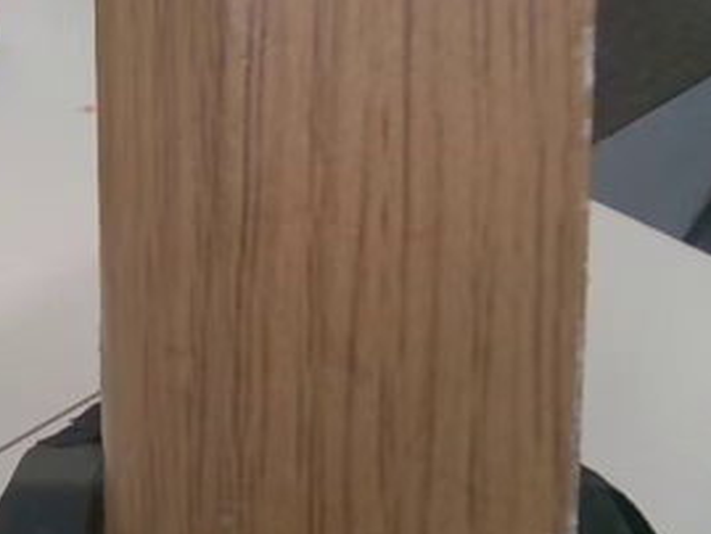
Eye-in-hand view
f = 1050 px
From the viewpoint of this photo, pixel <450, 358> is 2.5 inches away.
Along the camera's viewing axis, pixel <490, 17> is 2.6 inches out.
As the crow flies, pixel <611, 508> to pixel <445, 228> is 1.2 inches.
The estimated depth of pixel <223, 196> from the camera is 2.5 inches.
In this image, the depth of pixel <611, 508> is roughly 3.3 inches.
